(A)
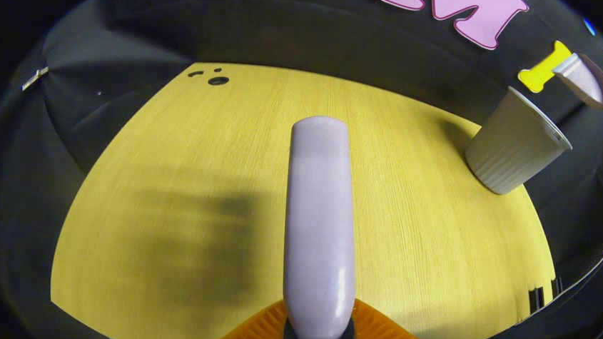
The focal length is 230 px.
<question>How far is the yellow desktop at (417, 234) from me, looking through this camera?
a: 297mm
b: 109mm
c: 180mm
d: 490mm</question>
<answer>a</answer>
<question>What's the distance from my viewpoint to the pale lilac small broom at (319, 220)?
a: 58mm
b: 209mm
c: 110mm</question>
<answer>c</answer>
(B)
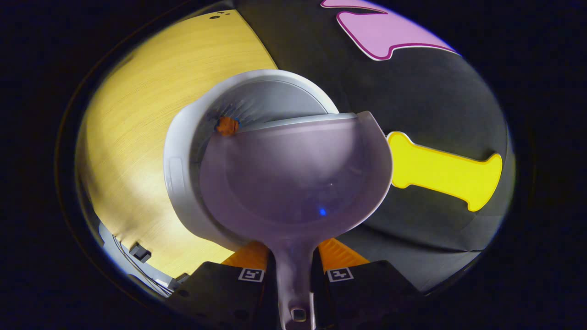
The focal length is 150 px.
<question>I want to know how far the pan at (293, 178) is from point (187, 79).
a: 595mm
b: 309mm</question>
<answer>b</answer>
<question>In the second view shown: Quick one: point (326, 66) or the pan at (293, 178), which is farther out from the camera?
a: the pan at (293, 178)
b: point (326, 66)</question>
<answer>b</answer>
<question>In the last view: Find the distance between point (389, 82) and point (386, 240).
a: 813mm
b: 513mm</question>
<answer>b</answer>
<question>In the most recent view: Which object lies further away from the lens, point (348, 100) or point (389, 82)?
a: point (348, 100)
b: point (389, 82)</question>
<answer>a</answer>
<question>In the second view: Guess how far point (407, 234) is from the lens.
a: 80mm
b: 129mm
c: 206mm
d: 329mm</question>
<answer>d</answer>
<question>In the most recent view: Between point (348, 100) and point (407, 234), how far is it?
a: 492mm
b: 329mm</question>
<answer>a</answer>
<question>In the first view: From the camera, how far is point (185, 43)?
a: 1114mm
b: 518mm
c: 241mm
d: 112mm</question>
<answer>b</answer>
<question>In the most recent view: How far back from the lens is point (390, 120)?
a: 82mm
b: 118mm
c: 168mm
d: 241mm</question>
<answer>d</answer>
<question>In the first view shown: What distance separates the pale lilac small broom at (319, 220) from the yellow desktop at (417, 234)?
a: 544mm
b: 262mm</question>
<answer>b</answer>
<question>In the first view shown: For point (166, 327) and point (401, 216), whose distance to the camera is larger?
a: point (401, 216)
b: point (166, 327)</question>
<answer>a</answer>
